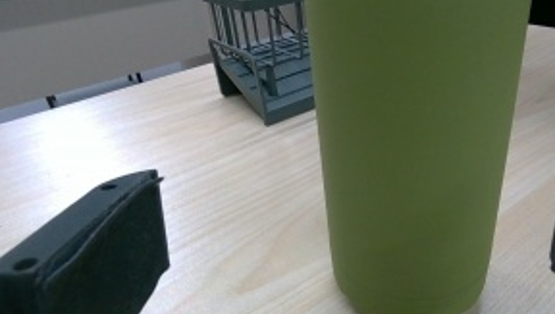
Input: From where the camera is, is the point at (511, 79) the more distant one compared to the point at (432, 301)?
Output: no
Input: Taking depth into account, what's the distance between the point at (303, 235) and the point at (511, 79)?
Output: around 0.145 m
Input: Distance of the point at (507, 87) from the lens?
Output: around 0.120 m
